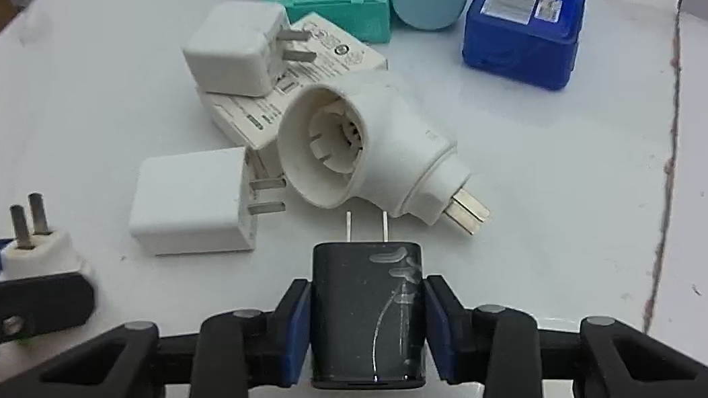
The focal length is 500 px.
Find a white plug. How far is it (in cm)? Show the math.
Position in the image: (333, 158)
Endpoints: (279, 126), (458, 158)
Apparent size = √((458 − 279)² + (158 − 126)²) = 182 px
Actual size ≈ 7.1 cm
Distance from the camera = focal length × actual size / apparent size = 500 × 7.1 / 182 = 19.5 cm
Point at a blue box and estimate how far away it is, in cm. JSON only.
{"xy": [523, 19], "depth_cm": 23.3}
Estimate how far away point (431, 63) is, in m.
0.27
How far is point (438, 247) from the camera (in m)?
0.20
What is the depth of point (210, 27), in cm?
22.0
